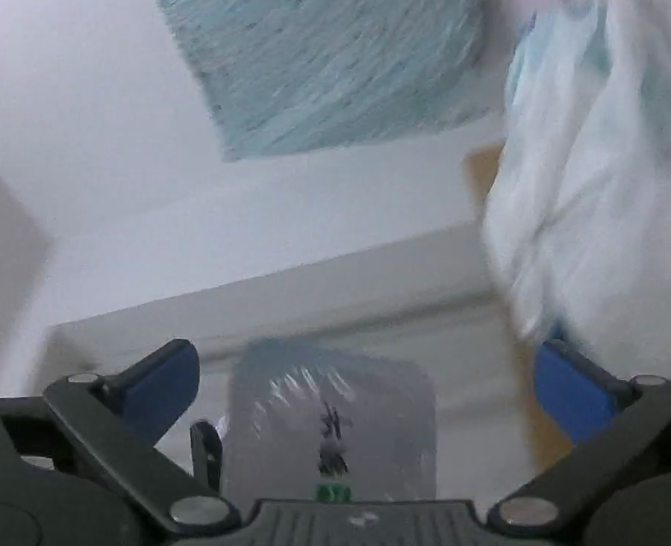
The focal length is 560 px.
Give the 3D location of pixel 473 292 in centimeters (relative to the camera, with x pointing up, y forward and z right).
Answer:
(-7.4, 199.6, 50.1)

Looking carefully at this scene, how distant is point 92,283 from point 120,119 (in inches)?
29.81

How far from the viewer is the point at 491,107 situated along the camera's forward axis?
81.56 inches

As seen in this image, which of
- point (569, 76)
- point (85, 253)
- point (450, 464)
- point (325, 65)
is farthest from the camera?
point (85, 253)

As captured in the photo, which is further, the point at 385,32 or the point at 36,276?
the point at 36,276

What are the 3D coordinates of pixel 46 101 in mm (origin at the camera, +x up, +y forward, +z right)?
(708, 2108, -1265)

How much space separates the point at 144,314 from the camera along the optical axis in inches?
86.71

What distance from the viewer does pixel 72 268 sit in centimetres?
251.0

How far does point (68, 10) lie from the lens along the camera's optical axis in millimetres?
1805

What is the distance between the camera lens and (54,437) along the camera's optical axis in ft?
0.250

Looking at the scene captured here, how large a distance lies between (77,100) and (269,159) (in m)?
0.882

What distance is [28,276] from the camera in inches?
102.34

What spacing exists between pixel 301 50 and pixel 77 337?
1606mm

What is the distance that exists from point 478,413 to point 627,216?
163.3cm

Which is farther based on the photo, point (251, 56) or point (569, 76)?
point (251, 56)

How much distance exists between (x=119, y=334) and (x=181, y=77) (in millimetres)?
1125

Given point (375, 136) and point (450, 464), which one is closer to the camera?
point (450, 464)

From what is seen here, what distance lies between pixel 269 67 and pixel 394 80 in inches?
18.89

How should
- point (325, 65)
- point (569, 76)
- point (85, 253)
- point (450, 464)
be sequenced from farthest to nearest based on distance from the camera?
point (85, 253) → point (325, 65) → point (450, 464) → point (569, 76)

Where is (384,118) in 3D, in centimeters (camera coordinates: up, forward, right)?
(60.9, 214.1, 19.0)

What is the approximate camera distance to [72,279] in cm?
246.8

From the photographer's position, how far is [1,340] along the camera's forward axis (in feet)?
7.876

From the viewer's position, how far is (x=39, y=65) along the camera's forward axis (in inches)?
77.56
